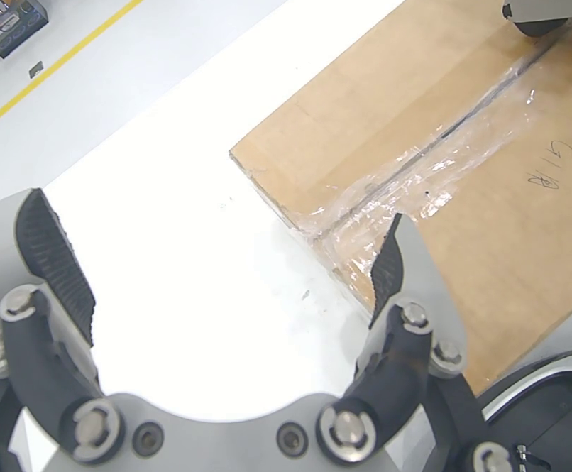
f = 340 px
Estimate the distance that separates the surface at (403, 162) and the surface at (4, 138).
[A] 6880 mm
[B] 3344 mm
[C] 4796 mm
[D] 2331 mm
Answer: D
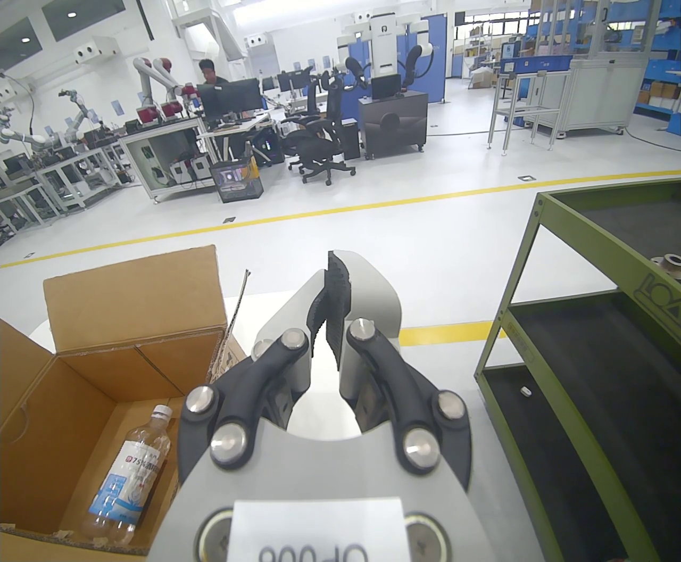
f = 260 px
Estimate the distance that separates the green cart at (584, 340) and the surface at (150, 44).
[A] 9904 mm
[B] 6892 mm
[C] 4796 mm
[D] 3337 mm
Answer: B
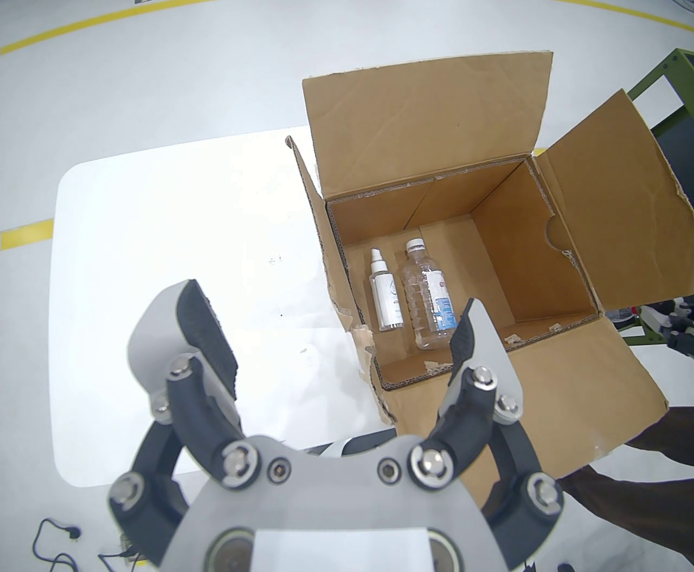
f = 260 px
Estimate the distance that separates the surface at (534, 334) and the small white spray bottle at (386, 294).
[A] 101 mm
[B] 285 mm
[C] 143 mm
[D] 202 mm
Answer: D
